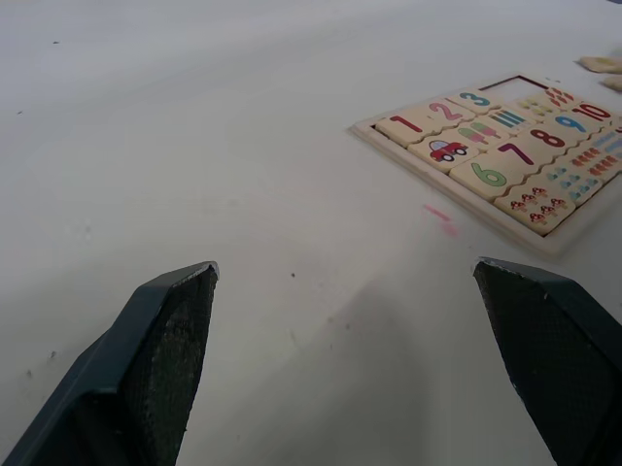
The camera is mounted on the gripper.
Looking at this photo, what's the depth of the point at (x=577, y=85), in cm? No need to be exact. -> 33 centimeters
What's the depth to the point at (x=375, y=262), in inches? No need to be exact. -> 6 inches
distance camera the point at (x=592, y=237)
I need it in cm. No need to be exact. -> 18 centimeters
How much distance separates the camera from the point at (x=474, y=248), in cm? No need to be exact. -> 17 centimeters
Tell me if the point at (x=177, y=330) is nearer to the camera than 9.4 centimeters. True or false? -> true
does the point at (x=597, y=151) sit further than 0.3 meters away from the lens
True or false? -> false
